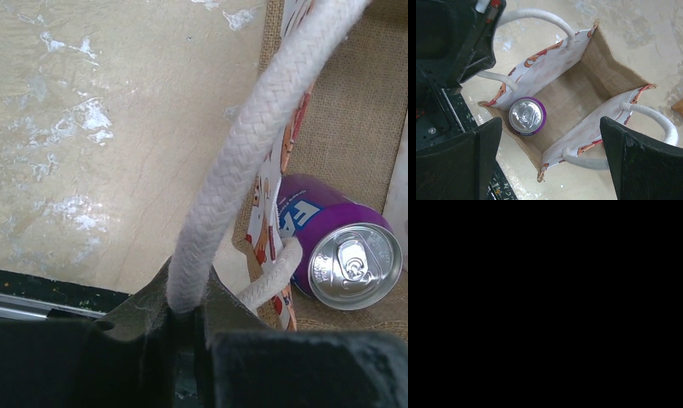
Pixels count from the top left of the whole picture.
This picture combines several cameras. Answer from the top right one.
Operator: Judging by the image, how wide do you think the purple can near (527,116) is?
Options: 5.9 cm | 3.0 cm
Robot: 5.9 cm
Operator: For this image, determine the depth of the purple can near (527,116).
Options: 75.0 cm | 25.8 cm | 15.1 cm | 43.9 cm
Robot: 25.8 cm
